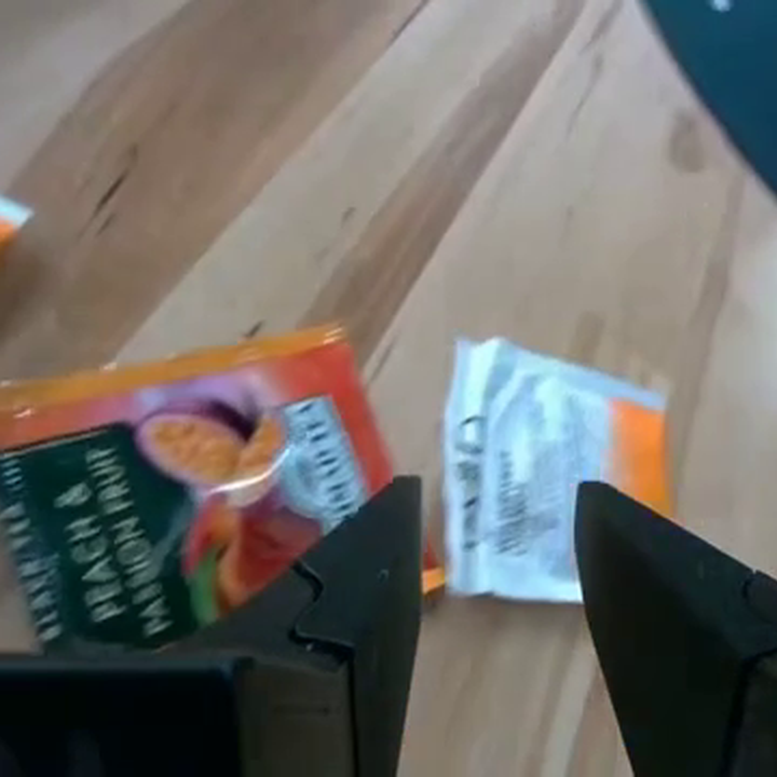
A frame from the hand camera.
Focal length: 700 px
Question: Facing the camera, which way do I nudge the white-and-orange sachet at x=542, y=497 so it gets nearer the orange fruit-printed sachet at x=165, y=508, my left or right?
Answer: Right.

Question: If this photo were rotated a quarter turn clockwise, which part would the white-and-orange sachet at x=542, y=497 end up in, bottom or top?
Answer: Bottom.

